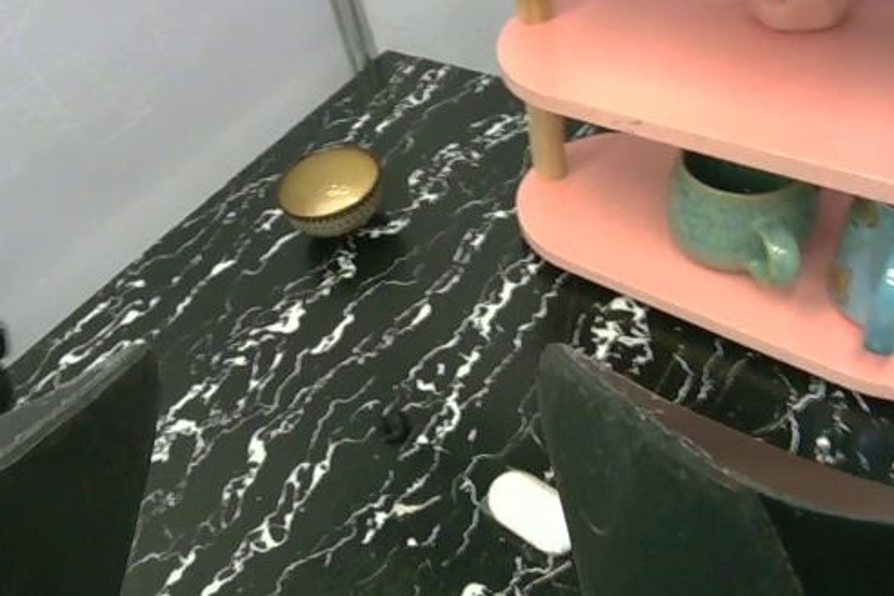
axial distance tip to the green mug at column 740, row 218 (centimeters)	27
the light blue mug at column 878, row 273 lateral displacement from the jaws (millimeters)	332 to the right
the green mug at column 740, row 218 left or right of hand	right
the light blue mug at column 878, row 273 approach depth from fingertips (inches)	8
